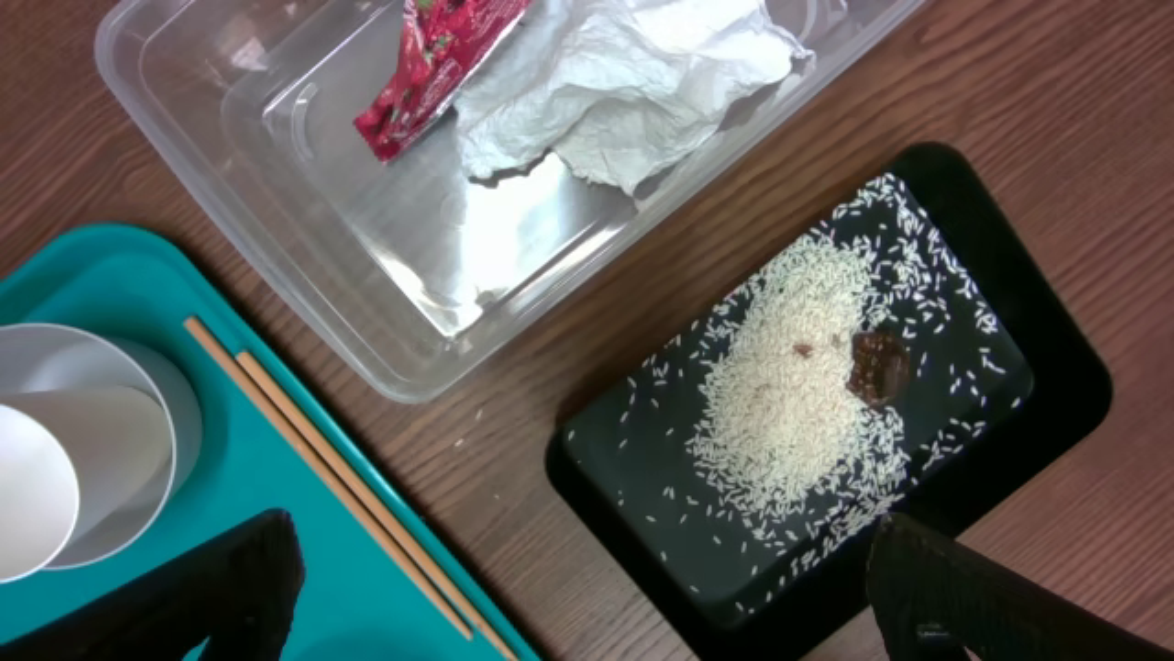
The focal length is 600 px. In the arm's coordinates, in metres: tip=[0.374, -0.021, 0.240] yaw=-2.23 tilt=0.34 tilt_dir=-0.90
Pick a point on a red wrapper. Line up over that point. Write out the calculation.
Red wrapper: at (430, 79)
Where the gripper would land: (548, 346)
Error right in the image ≈ -0.058 m
Error up in the image ≈ 0.135 m
Image right, in the arm's axes = (cos(yaw), sin(yaw)) = (cos(-2.23), sin(-2.23)) = (-0.612, -0.790)
Image up, in the arm's axes = (-sin(yaw), cos(yaw)) = (0.790, -0.612)
Move = error right · image right + error up · image up = -0.058 · (-0.612, -0.790) + 0.135 · (0.790, -0.612) = (0.142, -0.037) m
New position = tip + move = (0.374, -0.021) + (0.142, -0.037) = (0.516, -0.058) m
Distance to move = √(0.142² + (-0.037)²) = 0.147 m
Lined up before moving (within 0.02 m)? 0.147 ≥ 0.02, so no
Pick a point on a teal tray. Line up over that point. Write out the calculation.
Teal tray: at (112, 283)
Where the gripper would land: (548, 346)
Error right in the image ≈ -0.235 m
Error up in the image ≈ 0.036 m
Image right, in the arm's axes = (cos(yaw), sin(yaw)) = (cos(-2.23), sin(-2.23)) = (-0.612, -0.790)
Image up, in the arm's axes = (-sin(yaw), cos(yaw)) = (0.790, -0.612)
Move = error right · image right + error up · image up = -0.235 · (-0.612, -0.790) + 0.036 · (0.790, -0.612) = (0.172, 0.164) m
New position = tip + move = (0.374, -0.021) + (0.172, 0.164) = (0.546, 0.143) m
Distance to move = √(0.172² + 0.164²) = 0.238 m
Lined up before moving (within 0.02 m)? 0.238 ≥ 0.02, so no
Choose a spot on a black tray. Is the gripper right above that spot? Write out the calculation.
Black tray: at (1057, 377)
Where the gripper would land: (548, 346)
Error right in the image ≈ 0.300 m
Error up in the image ≈ -0.018 m
Image right, in the arm's axes = (cos(yaw), sin(yaw)) = (cos(-2.23), sin(-2.23)) = (-0.612, -0.790)
Image up, in the arm's axes = (-sin(yaw), cos(yaw)) = (0.790, -0.612)
Move = error right · image right + error up · image up = 0.300 · (-0.612, -0.790) + (-0.018) · (0.790, -0.612) = (-0.198, -0.226) m
New position = tip + move = (0.374, -0.021) + (-0.198, -0.226) = (0.176, -0.247) m
Distance to move = √((-0.198)² + (-0.226)²) = 0.300 m
Lined up (within 0.02 m)? 0.300 ≥ 0.02, so no
